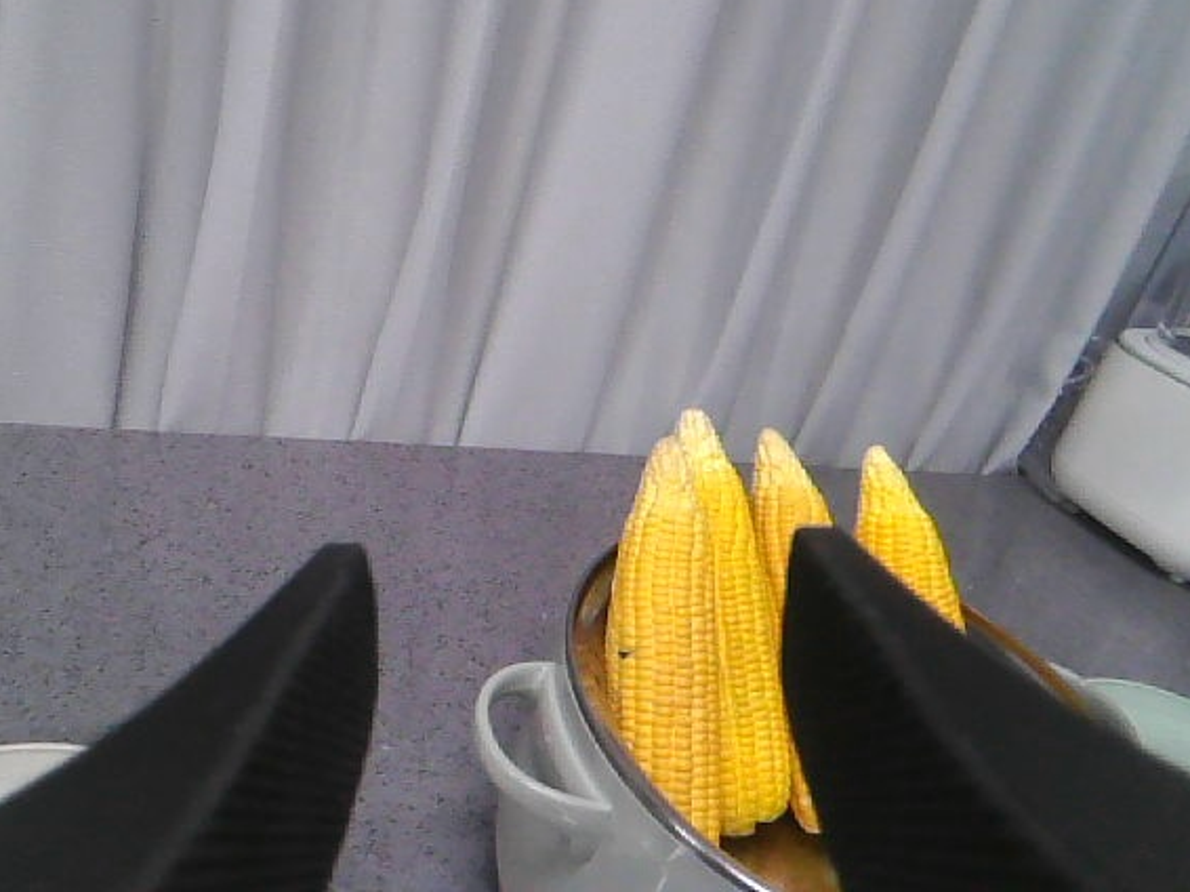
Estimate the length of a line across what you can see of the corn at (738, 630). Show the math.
Physical size ≈ 16.7 cm
Endpoints: (716, 431), (760, 820)
Size in the image = √((760 − 716)² + (820 − 431)²) = 391 px
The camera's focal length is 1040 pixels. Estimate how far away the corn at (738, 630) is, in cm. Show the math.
Distance = focal length × physical size ÷ size in the image = 1040 × 16.7 ÷ 391 = 44.4 cm
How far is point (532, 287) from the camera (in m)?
0.774
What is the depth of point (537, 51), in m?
0.716
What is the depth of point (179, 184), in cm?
67.7
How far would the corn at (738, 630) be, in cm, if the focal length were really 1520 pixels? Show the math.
Distance = focal length × physical size ÷ size in the image = 1520 × 16.7 ÷ 391 = 64.9 cm
